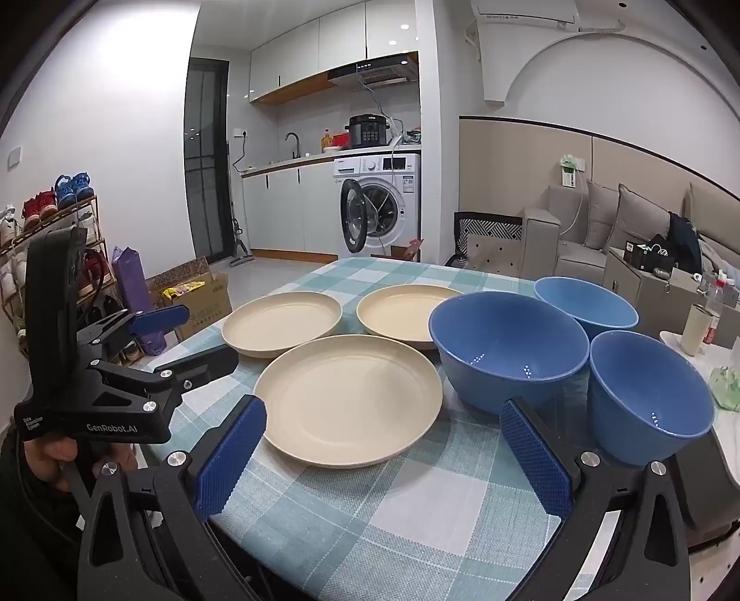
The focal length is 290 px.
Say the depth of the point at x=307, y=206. Around 2.13 m.
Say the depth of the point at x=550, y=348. Around 0.29 m.
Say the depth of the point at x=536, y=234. Around 1.22 m.
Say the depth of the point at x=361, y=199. Around 1.46 m.
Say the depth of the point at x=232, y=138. Around 2.04 m.
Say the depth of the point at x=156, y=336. Around 1.12 m.
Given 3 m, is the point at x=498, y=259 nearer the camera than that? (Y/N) Y
